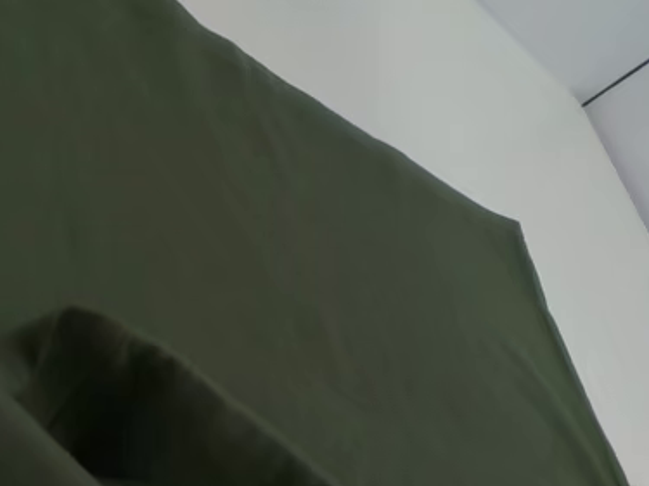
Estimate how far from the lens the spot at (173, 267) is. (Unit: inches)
14.9 inches
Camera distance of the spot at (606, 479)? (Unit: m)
0.602 metres
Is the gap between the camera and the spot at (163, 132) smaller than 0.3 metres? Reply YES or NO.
NO
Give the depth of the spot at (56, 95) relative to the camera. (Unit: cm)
37.9 centimetres
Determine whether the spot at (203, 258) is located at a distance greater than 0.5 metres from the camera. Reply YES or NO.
NO
